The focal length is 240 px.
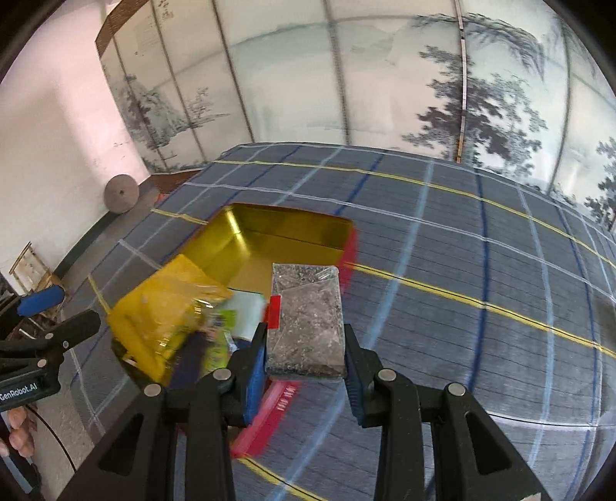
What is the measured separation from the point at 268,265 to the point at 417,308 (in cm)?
16.9

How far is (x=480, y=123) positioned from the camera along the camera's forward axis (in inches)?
21.72

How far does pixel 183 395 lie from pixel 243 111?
1242mm

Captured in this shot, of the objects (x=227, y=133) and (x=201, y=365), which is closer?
(x=201, y=365)

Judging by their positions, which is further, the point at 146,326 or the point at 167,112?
the point at 167,112

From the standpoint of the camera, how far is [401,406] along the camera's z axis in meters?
0.06

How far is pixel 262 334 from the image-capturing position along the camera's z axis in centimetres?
10.0

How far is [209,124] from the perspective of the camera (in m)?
1.12

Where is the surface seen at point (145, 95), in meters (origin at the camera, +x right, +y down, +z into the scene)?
(-1.109, -1.200, 1.049)

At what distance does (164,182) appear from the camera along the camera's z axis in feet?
5.85

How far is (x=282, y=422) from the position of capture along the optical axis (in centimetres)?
15.7

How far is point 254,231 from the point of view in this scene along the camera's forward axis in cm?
31.2

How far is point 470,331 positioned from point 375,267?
121 mm

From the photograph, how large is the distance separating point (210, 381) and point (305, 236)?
223 millimetres

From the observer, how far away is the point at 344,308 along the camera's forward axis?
0.722ft

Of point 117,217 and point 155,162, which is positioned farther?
point 117,217

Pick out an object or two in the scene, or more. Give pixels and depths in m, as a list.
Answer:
- box [288, 227]: 0.279 m
- painted folding screen [346, 77]: 0.700 m
- grey speckled packet [306, 320]: 0.105 m
- blue-grey checked cloth [462, 269]: 0.221 m
- yellow packet [165, 308]: 0.156 m
- round grey disc [121, 192]: 2.027 m

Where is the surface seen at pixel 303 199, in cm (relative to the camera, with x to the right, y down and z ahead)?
(-0.1, -10.5, 35.9)
